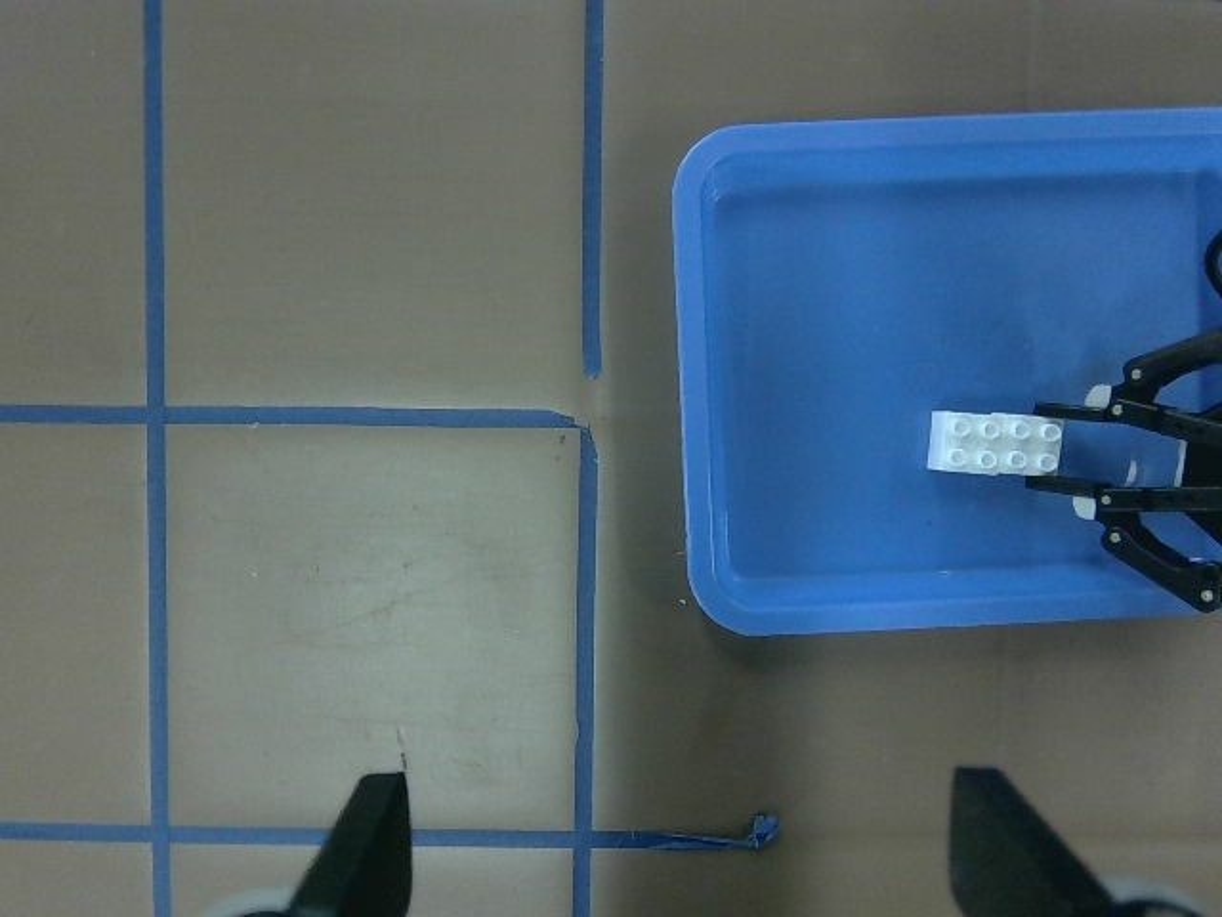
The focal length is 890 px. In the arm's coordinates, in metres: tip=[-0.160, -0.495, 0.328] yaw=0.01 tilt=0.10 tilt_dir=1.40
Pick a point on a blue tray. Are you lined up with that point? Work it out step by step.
Blue tray: at (690, 381)
Spot straight below the gripper: (633, 557)
Gap right in the image ≈ 0.031 m
Gap up in the image ≈ 0.097 m
Image right, in the arm's axes = (cos(yaw), sin(yaw)) = (cos(0.01), sin(0.01)) = (1.000, 0.010)
Image up, in the arm's axes = (-sin(yaw), cos(yaw)) = (-0.010, 1.000)
Move = gap right * image right + gap up * image up = 0.031 * (1.000, 0.010) + 0.097 * (-0.010, 1.000) = (0.030, 0.097) m
Target = tip + move = (-0.160, -0.495) + (0.030, 0.097) = (-0.130, -0.398) m
Length of the move = sqrt(0.030^2 + 0.097^2) = 0.102 m
Lined up (within 0.02 m)? 0.102 >= 0.02, so no
